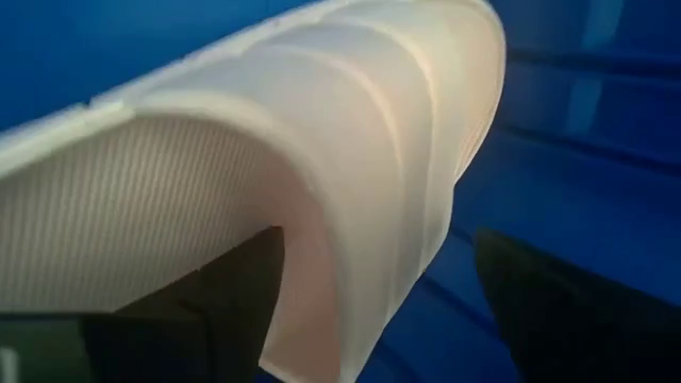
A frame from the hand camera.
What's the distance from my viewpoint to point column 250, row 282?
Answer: 7.4 cm
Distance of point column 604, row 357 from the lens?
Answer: 5.6 cm
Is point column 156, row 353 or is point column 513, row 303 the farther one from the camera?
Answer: point column 513, row 303
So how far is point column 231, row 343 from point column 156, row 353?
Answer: 2.6 cm
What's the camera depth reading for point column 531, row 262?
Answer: 8.0 cm
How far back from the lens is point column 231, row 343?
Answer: 6.5 cm
